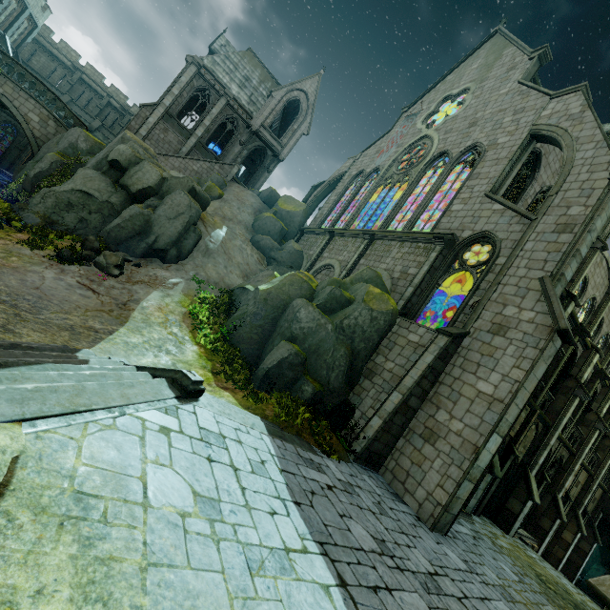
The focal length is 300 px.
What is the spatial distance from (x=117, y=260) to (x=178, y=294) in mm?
2867

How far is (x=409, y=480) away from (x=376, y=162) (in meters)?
24.6

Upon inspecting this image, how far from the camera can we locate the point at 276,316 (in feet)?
47.2

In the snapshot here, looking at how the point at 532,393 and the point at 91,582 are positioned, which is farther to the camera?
the point at 532,393

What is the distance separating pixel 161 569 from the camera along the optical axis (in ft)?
9.89

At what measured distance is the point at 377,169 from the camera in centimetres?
2588

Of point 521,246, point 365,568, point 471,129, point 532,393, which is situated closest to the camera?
point 365,568

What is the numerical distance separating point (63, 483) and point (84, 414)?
4.29ft

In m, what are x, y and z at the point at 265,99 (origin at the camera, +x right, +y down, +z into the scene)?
(-4.18, -21.72, 32.25)

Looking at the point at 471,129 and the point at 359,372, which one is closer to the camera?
the point at 359,372

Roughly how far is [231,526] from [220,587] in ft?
3.02

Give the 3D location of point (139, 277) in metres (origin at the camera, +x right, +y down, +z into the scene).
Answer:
(-7.51, -1.23, 13.85)

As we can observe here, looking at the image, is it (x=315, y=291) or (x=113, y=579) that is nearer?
(x=113, y=579)

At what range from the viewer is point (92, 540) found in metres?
2.85

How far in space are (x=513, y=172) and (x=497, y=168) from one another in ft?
2.62

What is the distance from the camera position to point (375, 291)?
13430 mm

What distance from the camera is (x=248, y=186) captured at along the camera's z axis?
1286 inches

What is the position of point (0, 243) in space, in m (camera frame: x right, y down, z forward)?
(-11.62, -2.35, 11.64)

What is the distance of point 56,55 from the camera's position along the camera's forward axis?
36594mm

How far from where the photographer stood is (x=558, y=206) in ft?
40.1

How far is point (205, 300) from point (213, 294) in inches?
43.8

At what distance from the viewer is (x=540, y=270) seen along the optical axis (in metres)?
11.3

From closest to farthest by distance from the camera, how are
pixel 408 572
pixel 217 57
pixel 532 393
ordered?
pixel 408 572 → pixel 532 393 → pixel 217 57
